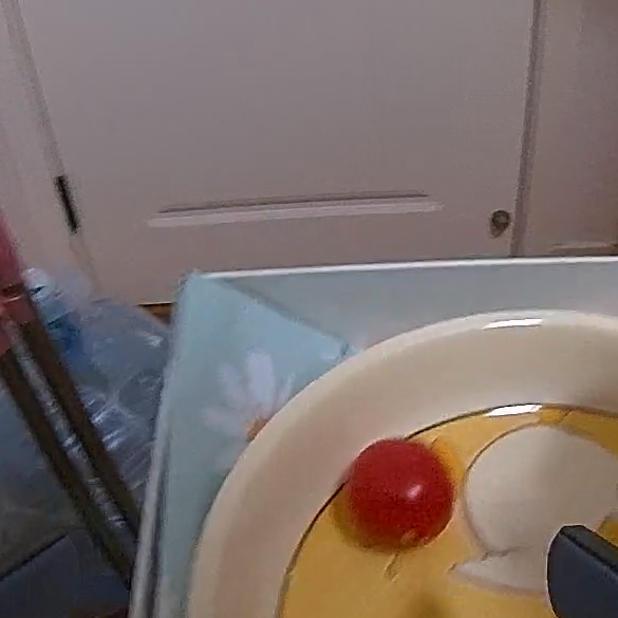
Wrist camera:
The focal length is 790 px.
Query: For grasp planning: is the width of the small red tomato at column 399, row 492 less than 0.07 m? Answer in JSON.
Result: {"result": true}
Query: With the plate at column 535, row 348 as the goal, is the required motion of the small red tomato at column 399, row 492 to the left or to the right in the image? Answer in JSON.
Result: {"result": "right"}
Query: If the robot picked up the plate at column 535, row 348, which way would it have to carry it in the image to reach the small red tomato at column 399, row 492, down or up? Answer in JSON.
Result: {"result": "down"}
